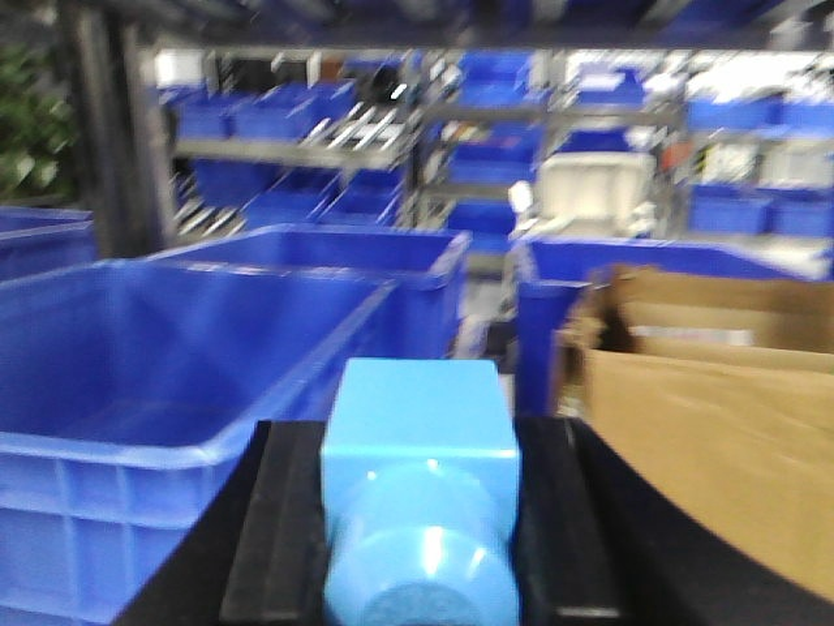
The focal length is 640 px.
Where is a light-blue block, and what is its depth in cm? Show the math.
Location: (420, 419)
Opposite edges: (322, 491), (517, 491)
Apparent size = 517 - 322 = 195 px
Actual size ≈ 2.9 cm
Distance from the camera = focal length · actual size / apparent size = 640 · 2.9 / 195 = 9.5 cm
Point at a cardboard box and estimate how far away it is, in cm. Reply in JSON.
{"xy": [716, 419], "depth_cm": 33.3}
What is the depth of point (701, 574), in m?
0.072
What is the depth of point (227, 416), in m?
0.688
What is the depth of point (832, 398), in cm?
31.5
